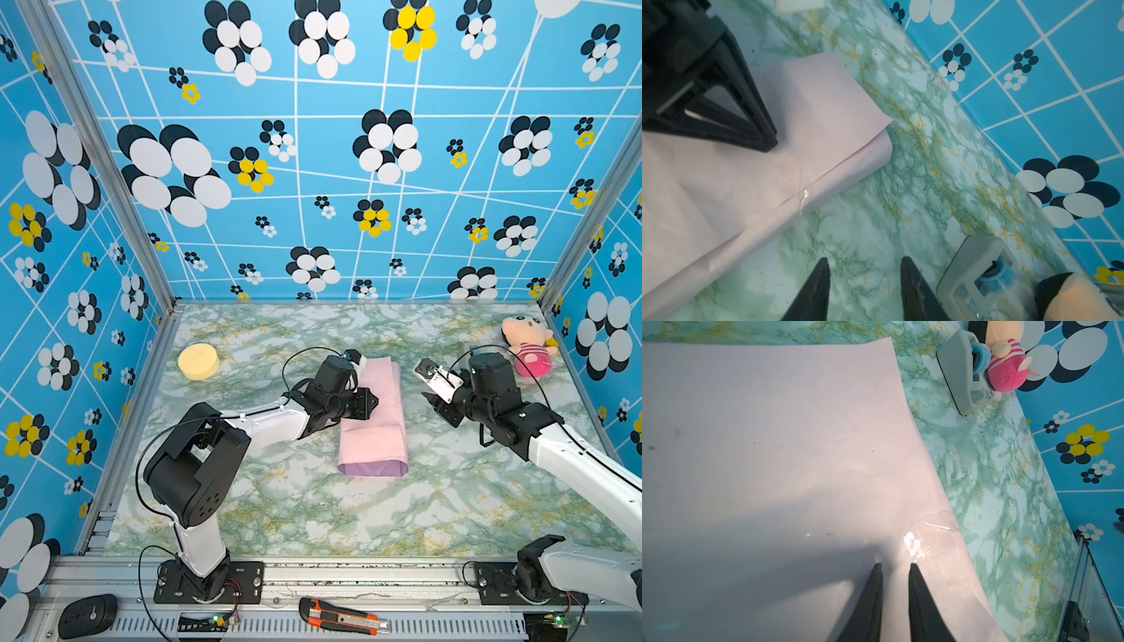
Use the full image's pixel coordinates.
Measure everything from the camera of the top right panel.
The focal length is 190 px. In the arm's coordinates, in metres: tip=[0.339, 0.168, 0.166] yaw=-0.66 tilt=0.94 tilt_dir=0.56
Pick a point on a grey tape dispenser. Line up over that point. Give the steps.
Grey tape dispenser: pixel (980, 273)
Going straight down, the gripper lands at: (806, 252)
Error right in the image ≈ 0.222 m
Error up in the image ≈ -0.029 m
Image right, in the arm's axes = (cos(yaw), sin(yaw)) = (cos(-0.66), sin(-0.66)) = (0.790, -0.613)
Image up, in the arm's axes = (-sin(yaw), cos(yaw)) = (0.613, 0.790)
Move = error right * image right + error up * image up = 0.222 * (0.790, -0.613) + (-0.029) * (0.613, 0.790) = (0.158, -0.159) m
Target = tip + move = (0.339, 0.168) + (0.158, -0.159) = (0.497, 0.009) m
Distance to move = sqrt(0.158^2 + (-0.159)^2) = 0.224 m
Lined up already (within 0.02 m)? 0.224 >= 0.02, so no
